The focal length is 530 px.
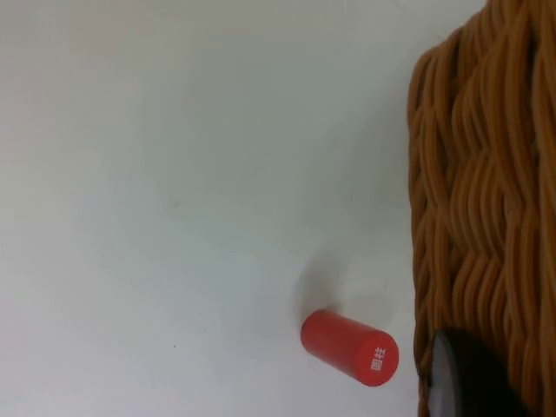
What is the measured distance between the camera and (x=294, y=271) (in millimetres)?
319

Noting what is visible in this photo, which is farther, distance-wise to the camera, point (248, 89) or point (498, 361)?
point (248, 89)

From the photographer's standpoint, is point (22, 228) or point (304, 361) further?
point (304, 361)

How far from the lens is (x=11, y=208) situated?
0.251 m

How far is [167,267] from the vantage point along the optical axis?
0.284m

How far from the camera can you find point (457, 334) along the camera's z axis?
0.125 meters

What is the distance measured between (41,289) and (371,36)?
0.244 m

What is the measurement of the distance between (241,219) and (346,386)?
0.127 metres

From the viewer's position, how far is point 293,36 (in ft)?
1.042

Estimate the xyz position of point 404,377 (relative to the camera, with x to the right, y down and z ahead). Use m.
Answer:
(0.082, 0.106, 0.357)

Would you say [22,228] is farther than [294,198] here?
No

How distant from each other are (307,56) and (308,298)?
0.479ft

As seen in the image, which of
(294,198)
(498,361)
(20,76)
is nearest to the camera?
(498,361)

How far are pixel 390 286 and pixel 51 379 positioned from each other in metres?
0.207

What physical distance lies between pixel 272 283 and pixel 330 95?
0.121m

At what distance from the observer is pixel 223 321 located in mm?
299

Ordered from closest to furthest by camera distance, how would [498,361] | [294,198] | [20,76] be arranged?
[498,361] → [20,76] → [294,198]

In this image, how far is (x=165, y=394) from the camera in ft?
0.933

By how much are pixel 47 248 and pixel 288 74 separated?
16.4 cm

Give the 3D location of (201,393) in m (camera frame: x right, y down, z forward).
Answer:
(-0.044, 0.096, 0.293)

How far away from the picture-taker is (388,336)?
0.909ft

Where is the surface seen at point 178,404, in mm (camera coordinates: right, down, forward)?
(-55, 100, 288)

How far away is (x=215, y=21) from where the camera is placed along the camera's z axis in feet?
0.971
